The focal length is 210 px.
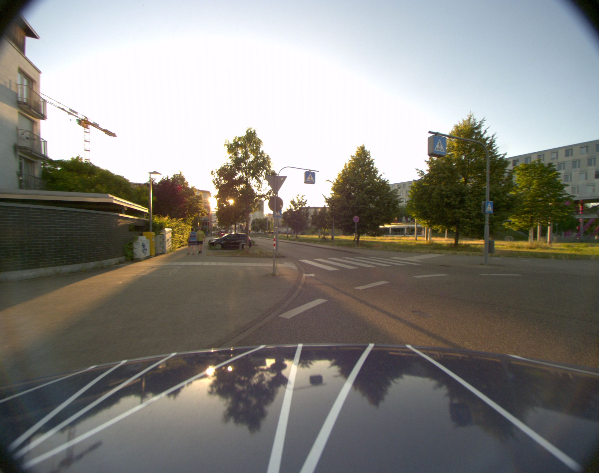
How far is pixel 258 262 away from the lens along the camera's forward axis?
1192 centimetres

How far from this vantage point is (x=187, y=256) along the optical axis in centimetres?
1257

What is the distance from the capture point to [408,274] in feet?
29.1

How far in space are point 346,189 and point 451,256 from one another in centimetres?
1193

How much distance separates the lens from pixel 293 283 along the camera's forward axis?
744 cm

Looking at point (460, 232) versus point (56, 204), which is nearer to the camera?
point (56, 204)

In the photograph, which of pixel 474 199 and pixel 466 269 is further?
pixel 474 199

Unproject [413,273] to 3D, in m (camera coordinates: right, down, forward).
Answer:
(4.90, 1.48, 9.11)

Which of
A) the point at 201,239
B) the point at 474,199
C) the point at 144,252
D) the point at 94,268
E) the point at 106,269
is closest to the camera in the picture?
the point at 94,268

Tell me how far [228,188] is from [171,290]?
299 inches

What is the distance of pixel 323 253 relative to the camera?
17.0 metres

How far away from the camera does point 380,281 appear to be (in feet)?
24.7

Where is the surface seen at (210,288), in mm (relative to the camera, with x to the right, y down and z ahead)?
(-2552, 1409, 5947)

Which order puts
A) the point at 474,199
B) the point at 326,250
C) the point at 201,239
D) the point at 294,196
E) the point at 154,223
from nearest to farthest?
the point at 154,223 < the point at 201,239 < the point at 474,199 < the point at 326,250 < the point at 294,196

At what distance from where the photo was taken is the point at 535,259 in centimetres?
1245

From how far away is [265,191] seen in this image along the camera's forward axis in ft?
48.2

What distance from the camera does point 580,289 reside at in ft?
21.0

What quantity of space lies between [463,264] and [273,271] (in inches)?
405

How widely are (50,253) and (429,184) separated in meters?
22.8

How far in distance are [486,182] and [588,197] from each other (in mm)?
80538

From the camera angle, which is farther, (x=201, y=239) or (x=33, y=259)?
(x=201, y=239)

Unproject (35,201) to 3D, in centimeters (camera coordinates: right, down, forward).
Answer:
(-890, -126, 705)

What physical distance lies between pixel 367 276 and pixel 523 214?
2211cm
